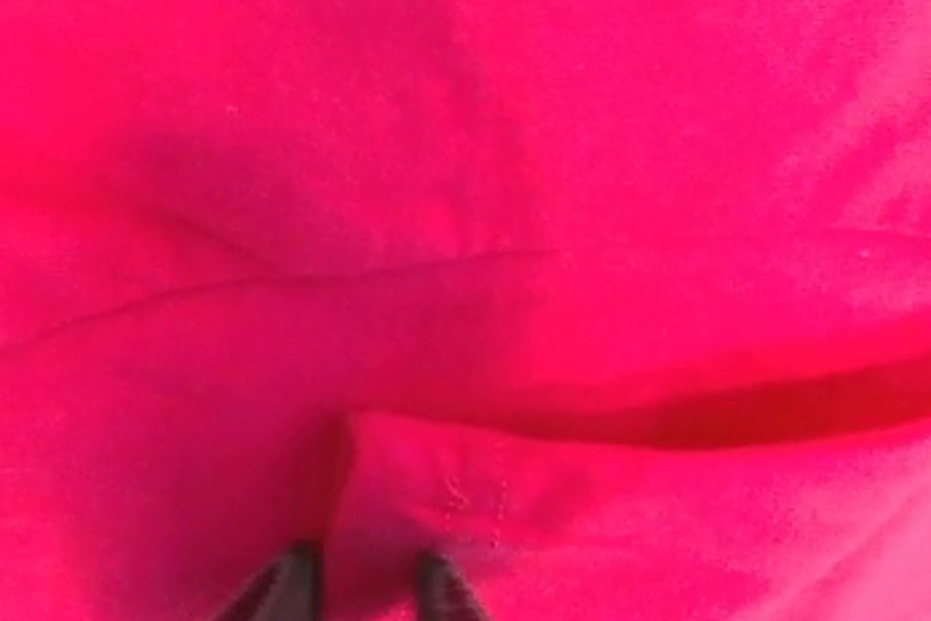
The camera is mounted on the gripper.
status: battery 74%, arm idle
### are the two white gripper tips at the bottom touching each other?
The two tips at the bottom are dark, not white, and there's a gap between them.

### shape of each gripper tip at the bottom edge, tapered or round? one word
Tapered

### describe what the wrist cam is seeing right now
Bright pink fabric fills nearly the whole view, with creases and a folded edge running across it. Two dark gripper tips poke in from the bottom, and a soft shadow falls over the left and middle of the cloth.

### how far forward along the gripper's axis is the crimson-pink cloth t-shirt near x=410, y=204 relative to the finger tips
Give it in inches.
0.8 in

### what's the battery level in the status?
74%

